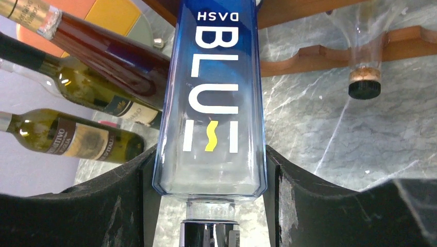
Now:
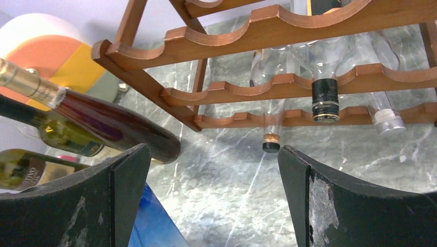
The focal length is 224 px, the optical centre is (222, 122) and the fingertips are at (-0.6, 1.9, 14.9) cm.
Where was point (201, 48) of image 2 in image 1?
out of view
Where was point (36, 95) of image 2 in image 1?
[18, 14]
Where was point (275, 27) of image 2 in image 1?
out of view
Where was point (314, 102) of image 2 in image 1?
out of view
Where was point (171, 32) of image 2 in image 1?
out of view
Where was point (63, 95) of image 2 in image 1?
[58, 20]
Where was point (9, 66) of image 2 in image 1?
out of view
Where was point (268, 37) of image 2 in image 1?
out of view
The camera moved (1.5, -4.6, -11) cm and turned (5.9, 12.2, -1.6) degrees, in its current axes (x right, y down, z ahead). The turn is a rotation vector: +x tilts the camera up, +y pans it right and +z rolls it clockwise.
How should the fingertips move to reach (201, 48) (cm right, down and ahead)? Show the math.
In image 1: out of view, so can't triangulate
Estimated depth ≈ 23.9 cm
Right of the camera = (x - centre x) * depth / focal length = (201 - 222) * 23.9 / 224 = -2.2 cm
Down from the camera = (y - centre y) * depth / focal length = (48 - 122) * 23.9 / 224 = -7.9 cm
From the fingertips = (right, down, depth) - fingertips = (-2.2, -7.9, 23.9) - (-0.6, 1.9, 14.9) = (-1.6, -9.8, 9.0) cm
If I closed now, would that point be between the fingertips? no
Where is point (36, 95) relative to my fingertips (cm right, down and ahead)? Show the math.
In image 1: (18, 14)
Lens distortion: small
Without the rotation = (18, 14) rotated by (-5.9, -12.2, 1.6) degrees = (-73, 10)
Parallax in x = -73 - 36 = -109 px
Pixels from centre = -73 - 222 = -295 px
Depth = (focal length * move right - pixels from centre * move ahead) / parallax = (224 * 1.5 - (-295) * (-11)) / (-109) = (336 - 3245) / (-109) = -2909 / (-109) = 26.7 cm
Right of the camera ≈ -22.5 cm
Down from the camera ≈ -3.3 cm
From the fingertips = (right, down, depth) - fingertips = (-22.5, -3.3, 26.7) - (-0.6, 1.9, 14.9) = (-21.9, -5.2, 11.8) cm
If I closed now, would that point be between the fingertips? no
